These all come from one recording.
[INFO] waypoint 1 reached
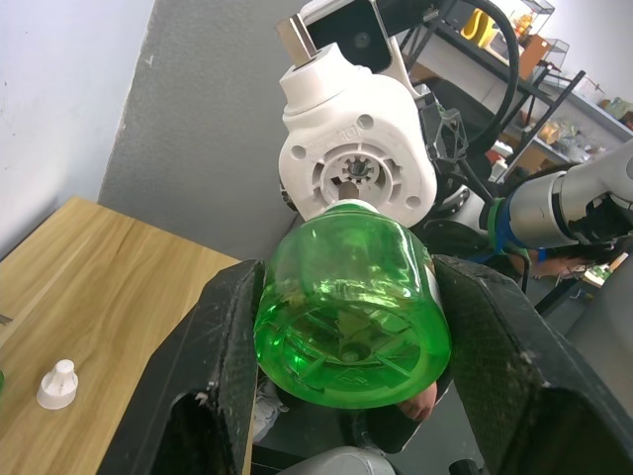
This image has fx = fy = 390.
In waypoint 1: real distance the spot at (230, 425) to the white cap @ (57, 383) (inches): 12.7
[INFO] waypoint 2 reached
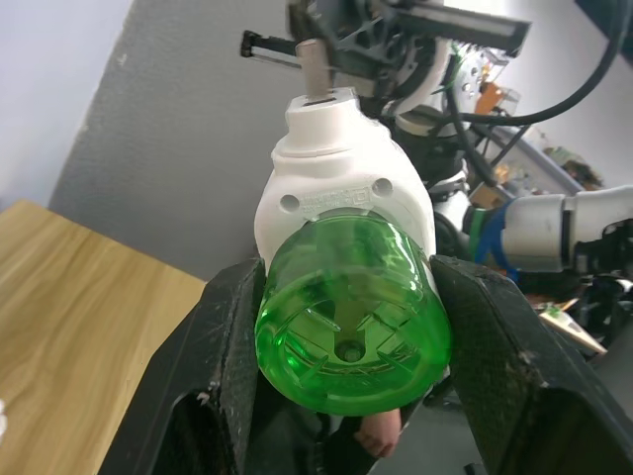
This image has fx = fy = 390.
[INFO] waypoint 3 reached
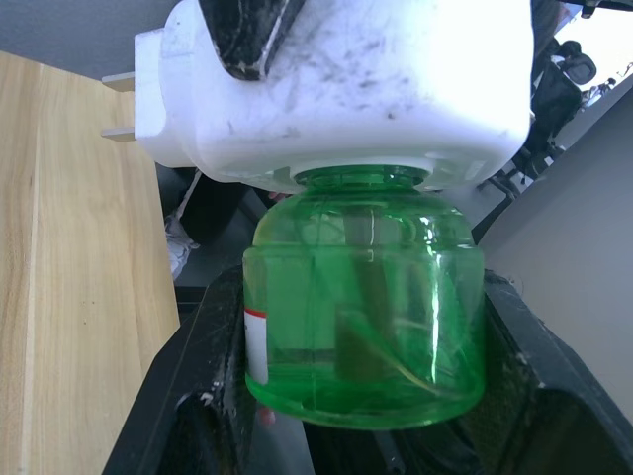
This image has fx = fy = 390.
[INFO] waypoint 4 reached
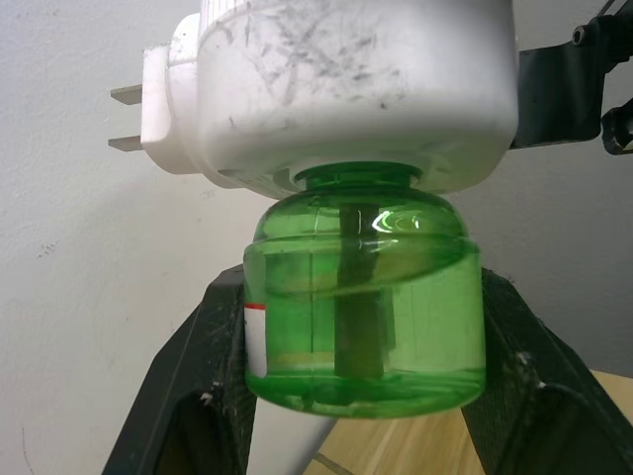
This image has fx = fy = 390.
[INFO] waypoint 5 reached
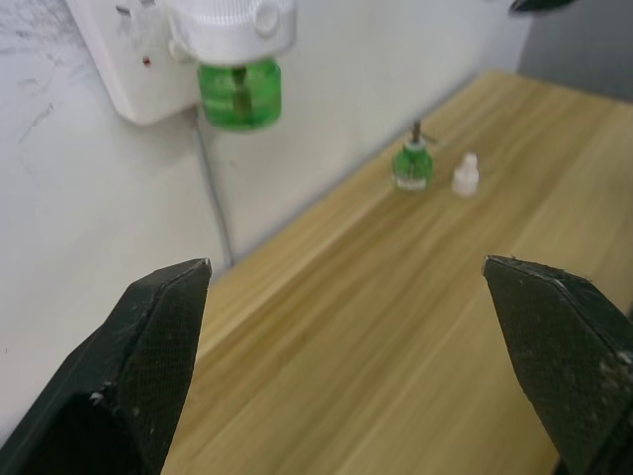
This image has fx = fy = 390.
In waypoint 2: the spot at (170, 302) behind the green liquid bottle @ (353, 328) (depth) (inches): 15.9
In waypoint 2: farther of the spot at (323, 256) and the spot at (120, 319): spot at (120, 319)
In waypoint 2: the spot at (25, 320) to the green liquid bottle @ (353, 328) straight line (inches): 16.1
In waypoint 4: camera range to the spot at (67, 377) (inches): 6.8
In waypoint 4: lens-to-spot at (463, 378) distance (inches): 2.4
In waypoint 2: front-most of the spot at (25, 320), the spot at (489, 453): spot at (489, 453)
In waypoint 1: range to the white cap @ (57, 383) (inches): 12.1
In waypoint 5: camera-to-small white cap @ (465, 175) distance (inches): 16.9
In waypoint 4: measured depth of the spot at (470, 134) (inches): 2.2
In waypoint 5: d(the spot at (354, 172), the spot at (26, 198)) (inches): 13.4
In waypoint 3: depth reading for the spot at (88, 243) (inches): 12.4
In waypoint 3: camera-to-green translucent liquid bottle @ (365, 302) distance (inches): 2.4
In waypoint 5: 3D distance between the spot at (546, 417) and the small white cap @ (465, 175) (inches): 15.2
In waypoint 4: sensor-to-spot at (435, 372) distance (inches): 2.4
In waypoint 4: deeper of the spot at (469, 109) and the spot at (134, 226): spot at (134, 226)
